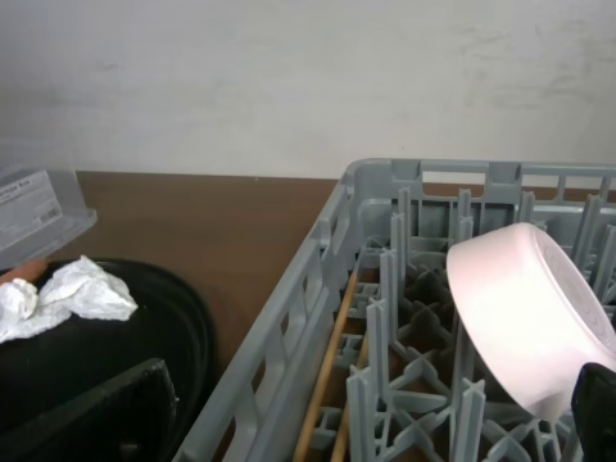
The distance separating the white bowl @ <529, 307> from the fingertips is 14.3 centimeters.
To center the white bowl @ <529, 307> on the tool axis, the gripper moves 8.2 centimeters right and 5.3 centimeters down.
